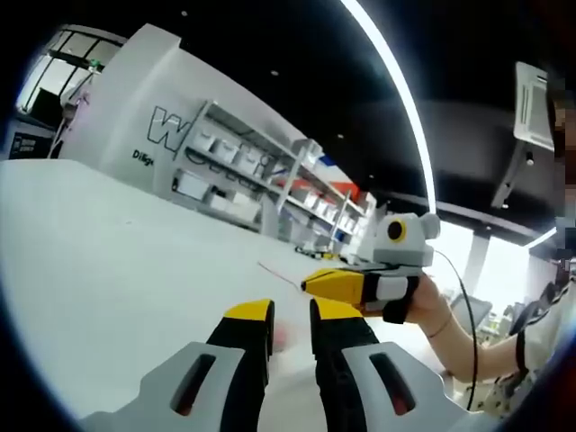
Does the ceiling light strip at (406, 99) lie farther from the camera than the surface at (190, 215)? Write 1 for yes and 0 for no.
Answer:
1
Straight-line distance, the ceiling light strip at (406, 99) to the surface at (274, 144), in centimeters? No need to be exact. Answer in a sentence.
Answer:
Going straight from the ceiling light strip at (406, 99) to the surface at (274, 144) covers 195 centimeters.
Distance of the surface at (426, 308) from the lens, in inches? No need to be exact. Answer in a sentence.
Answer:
The surface at (426, 308) is at a depth of 7 inches.
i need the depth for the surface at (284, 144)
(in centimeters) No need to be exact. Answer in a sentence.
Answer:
The surface at (284, 144) lies at roughly 343 centimeters from the camera.
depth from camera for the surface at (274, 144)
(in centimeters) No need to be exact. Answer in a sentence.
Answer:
Seen from the camera, the surface at (274, 144) lies at a depth of 272 centimeters.
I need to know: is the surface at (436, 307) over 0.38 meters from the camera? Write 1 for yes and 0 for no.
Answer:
0
